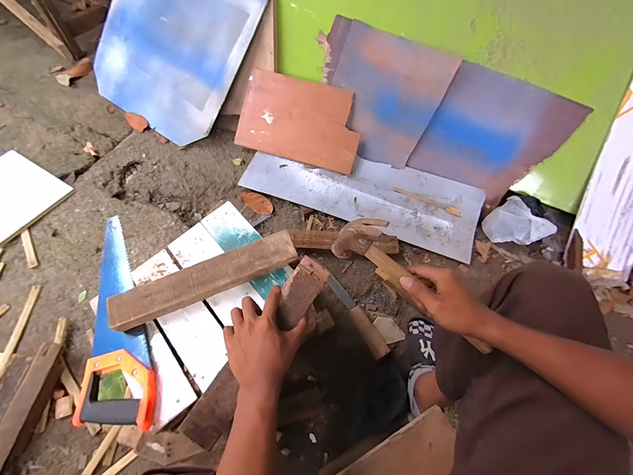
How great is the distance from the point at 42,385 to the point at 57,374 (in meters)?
0.035

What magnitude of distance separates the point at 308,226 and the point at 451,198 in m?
0.556

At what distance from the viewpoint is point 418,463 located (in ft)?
1.674

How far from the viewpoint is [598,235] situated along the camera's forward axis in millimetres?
1045

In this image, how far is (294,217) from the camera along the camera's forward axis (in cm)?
106.7

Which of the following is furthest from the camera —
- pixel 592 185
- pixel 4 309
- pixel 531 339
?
pixel 592 185

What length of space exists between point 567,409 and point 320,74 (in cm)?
118.4

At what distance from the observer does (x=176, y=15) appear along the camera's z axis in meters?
1.195

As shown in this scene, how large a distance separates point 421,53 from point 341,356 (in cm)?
100.5

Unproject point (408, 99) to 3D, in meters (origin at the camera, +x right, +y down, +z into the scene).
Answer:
(0.328, -0.494, 1.030)

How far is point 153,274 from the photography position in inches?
23.12

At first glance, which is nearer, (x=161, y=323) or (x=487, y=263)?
(x=161, y=323)

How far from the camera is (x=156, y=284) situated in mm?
529

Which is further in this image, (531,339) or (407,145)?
(407,145)

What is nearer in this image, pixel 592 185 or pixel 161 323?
pixel 161 323

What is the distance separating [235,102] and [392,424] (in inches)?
49.47

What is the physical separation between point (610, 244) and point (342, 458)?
3.844 ft

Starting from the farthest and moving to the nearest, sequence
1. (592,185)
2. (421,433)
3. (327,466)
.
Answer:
(592,185), (327,466), (421,433)

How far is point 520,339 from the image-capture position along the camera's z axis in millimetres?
367

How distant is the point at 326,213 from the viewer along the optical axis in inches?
41.43

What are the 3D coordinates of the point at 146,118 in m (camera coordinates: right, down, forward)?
(-0.753, -0.527, 1.275)

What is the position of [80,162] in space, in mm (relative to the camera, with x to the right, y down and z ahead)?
(-991, -316, 1206)

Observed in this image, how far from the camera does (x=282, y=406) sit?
78.4 centimetres
